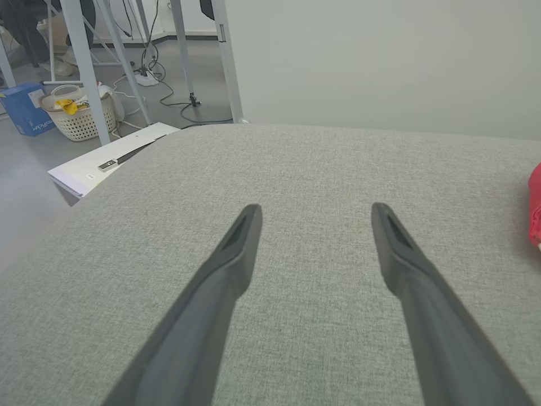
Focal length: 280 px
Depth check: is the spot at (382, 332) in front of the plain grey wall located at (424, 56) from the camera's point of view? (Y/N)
Y
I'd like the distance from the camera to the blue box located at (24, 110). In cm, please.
It's roughly 112.5 cm from the lens.
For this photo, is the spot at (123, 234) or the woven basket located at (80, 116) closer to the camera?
The spot at (123, 234) is in front.
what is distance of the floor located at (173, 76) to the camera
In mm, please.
I'd say 1679 mm.
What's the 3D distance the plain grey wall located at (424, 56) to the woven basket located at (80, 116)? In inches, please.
Roughly 44.9 in.
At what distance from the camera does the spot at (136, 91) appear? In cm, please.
Close to 113.4 cm.
